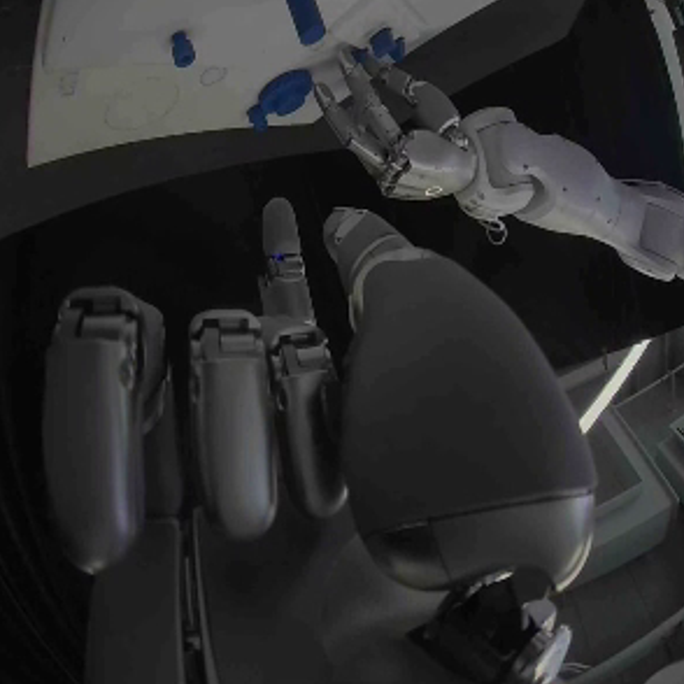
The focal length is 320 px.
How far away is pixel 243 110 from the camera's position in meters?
0.289

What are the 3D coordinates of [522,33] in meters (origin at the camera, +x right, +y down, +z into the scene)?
(0.316, -0.420, 0.379)

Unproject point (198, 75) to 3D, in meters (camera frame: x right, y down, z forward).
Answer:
(-0.115, -0.162, 0.194)

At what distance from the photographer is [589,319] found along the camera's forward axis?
117.3 centimetres

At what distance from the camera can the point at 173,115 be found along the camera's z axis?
0.229 m

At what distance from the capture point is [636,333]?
1159 mm

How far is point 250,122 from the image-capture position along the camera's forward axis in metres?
0.324

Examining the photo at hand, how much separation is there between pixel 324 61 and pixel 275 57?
0.074 m

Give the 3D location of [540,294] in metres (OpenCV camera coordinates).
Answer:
(0.809, -0.134, 1.120)

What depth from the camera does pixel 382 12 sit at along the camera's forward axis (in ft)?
0.701

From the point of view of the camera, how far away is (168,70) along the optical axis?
17.1cm

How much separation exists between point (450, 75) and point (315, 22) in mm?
480

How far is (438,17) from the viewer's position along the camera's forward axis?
0.832 feet

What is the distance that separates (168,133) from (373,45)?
216 mm

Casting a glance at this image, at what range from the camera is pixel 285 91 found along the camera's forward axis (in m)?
0.269
